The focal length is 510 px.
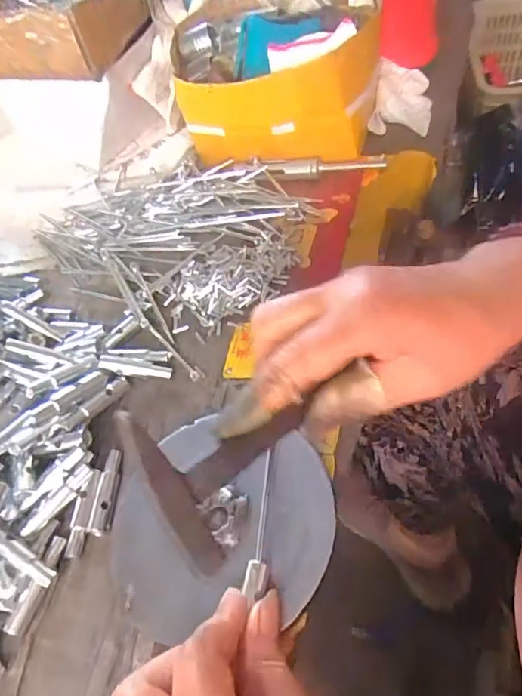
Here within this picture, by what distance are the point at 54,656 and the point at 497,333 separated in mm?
283

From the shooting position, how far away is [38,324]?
0.410 meters

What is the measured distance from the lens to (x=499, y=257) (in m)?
0.263

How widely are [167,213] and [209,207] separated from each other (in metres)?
0.040

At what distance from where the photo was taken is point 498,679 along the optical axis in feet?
2.232

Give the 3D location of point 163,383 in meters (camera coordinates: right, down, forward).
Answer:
(-0.067, 0.024, 0.364)

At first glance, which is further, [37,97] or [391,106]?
[37,97]

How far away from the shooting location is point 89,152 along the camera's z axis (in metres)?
0.542

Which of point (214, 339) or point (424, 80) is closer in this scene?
point (214, 339)

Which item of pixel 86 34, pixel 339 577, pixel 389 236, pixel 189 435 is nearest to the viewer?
pixel 189 435

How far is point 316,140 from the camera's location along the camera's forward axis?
0.423m

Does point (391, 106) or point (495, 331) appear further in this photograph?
point (391, 106)

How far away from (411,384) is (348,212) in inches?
8.26

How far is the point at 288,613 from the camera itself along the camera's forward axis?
0.262 m

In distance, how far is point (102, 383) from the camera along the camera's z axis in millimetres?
364

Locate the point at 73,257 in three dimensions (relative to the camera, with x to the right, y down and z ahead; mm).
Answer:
(-165, -81, 462)

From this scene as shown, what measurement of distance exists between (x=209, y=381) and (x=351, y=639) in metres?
0.592

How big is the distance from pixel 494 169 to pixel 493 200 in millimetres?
54

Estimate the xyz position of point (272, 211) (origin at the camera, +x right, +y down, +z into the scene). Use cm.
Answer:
(1.0, -11.5, 42.5)

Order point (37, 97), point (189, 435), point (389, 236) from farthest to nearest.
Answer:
1. point (37, 97)
2. point (389, 236)
3. point (189, 435)

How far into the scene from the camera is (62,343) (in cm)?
40.7

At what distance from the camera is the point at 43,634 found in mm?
296

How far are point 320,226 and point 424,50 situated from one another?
0.987 feet
